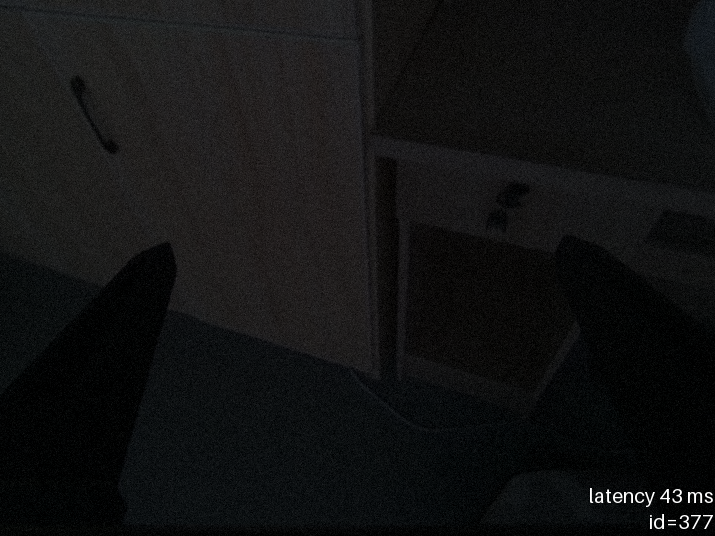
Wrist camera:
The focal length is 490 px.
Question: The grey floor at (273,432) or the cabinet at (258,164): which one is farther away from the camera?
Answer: the grey floor

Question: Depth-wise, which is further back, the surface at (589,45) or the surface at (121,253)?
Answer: the surface at (121,253)

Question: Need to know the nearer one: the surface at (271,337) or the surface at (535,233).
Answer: the surface at (535,233)

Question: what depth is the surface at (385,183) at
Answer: approximately 0.562m

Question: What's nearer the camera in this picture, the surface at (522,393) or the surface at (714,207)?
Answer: the surface at (714,207)

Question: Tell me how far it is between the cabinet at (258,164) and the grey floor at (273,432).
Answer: approximately 0.558m

